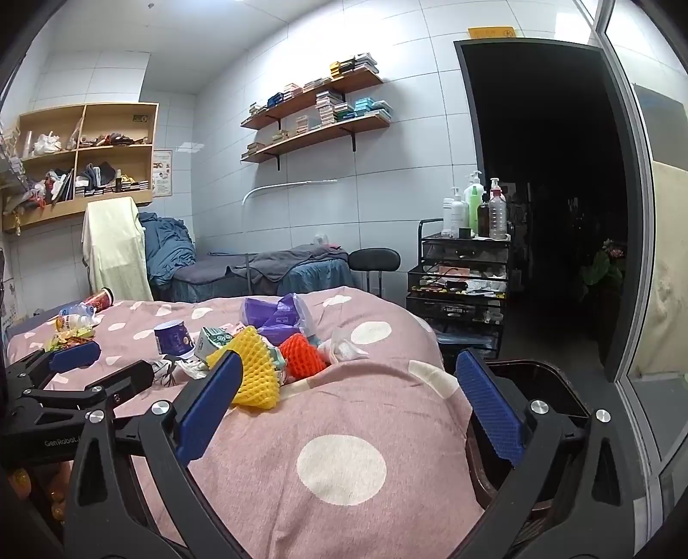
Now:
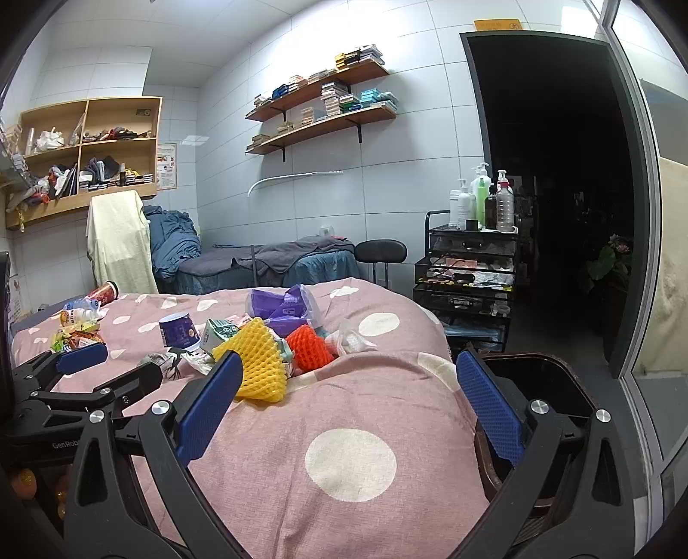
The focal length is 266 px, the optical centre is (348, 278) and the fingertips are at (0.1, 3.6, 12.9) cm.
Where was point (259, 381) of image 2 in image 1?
[252, 388]
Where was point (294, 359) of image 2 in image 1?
[287, 367]
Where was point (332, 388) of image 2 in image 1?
[324, 395]
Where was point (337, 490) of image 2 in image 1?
[329, 495]
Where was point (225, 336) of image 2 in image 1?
[219, 344]
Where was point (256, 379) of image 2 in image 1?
[250, 386]
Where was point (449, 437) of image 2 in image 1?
[440, 444]
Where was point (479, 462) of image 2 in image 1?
[470, 467]
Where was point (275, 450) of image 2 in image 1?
[268, 455]
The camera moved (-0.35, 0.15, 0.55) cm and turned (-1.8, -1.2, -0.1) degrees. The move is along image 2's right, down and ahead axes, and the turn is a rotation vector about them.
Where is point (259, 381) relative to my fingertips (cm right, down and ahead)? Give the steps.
Match in image 1: (252, 388)
Lens distortion: too large to triangulate
Depth: about 25.0 cm
Right of the camera: about -9.3 cm
Down from the camera: about 10.7 cm
From the fingertips = (right, down, depth) - fingertips = (-9.3, 10.7, 25.0) - (0.1, 3.6, 12.9) = (-9.4, 7.1, 12.1) cm
Would the fingertips close on that exact spot? no
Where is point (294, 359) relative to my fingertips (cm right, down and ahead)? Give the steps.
Match in image 1: (287, 367)
Lens distortion: small
Corrected for the turn = (287, 367) rotated by (1.8, 1.2, 0.1) degrees = (293, 357)
Shift in y = 357 - 359 = -2 px, too small to triangulate
Depth: about 34.0 cm
Right of the camera: about -7.3 cm
Down from the camera: about 11.0 cm
From the fingertips = (right, down, depth) - fingertips = (-7.3, 11.0, 34.0) - (0.1, 3.6, 12.9) = (-7.4, 7.4, 21.1) cm
Would the fingertips close on that exact spot? no
